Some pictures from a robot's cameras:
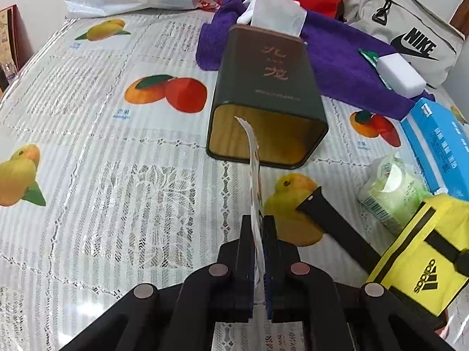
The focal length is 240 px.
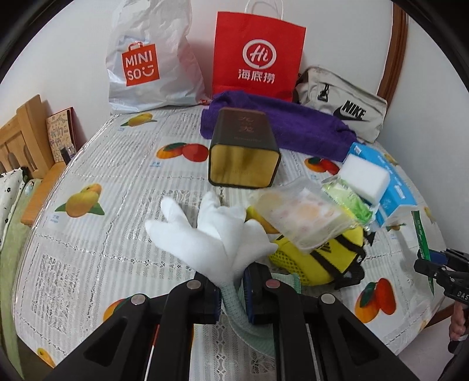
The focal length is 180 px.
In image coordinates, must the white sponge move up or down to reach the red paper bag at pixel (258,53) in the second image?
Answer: up
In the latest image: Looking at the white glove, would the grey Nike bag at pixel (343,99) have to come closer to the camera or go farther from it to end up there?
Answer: closer
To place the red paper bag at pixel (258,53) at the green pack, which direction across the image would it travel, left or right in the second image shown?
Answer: right
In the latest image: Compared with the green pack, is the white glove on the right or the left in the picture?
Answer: left
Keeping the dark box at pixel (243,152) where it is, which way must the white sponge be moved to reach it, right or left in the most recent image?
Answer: left
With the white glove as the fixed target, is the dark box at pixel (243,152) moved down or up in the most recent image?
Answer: down
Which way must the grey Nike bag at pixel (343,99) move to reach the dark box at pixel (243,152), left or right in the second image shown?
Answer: left
